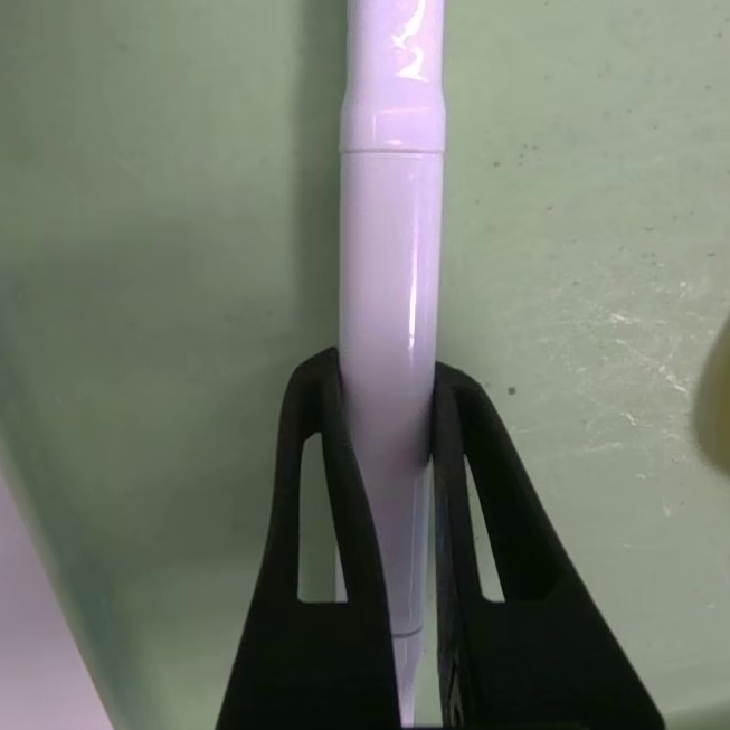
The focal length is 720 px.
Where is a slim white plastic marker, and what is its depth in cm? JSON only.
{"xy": [391, 269], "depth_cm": 13.3}
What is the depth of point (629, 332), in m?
0.13
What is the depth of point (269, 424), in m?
0.13
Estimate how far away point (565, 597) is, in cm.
9.7
